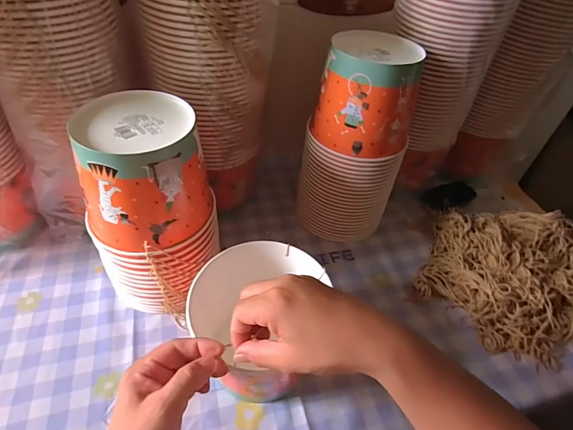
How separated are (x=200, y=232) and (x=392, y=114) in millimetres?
304

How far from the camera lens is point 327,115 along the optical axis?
0.518m

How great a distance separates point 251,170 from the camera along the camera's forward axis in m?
0.635

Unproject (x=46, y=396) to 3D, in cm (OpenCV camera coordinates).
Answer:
(-29.2, 22.0, 44.8)

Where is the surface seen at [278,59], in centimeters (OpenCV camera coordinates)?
(-2.0, -37.7, 86.0)

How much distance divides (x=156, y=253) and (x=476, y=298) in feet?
1.548

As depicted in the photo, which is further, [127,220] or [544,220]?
[544,220]

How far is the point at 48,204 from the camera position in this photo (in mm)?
542

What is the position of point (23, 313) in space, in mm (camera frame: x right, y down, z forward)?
(-373, 139, 517)

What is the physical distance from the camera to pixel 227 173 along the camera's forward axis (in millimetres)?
609

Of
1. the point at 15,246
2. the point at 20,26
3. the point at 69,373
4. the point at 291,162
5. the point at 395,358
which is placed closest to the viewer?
the point at 395,358

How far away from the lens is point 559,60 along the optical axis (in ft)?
1.904

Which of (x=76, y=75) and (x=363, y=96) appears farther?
(x=363, y=96)

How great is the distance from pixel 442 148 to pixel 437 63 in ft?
0.540

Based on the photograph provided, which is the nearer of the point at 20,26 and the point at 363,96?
the point at 20,26

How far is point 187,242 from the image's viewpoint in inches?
18.01

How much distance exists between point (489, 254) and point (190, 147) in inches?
19.74

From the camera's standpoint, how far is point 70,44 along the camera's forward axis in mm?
390

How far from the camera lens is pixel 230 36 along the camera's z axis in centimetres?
43.3

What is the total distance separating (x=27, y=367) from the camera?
468 millimetres

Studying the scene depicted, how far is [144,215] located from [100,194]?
0.163 feet

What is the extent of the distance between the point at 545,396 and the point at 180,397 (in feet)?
1.634

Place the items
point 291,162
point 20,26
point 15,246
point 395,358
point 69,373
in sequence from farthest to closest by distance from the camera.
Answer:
point 291,162 > point 15,246 > point 69,373 > point 20,26 > point 395,358
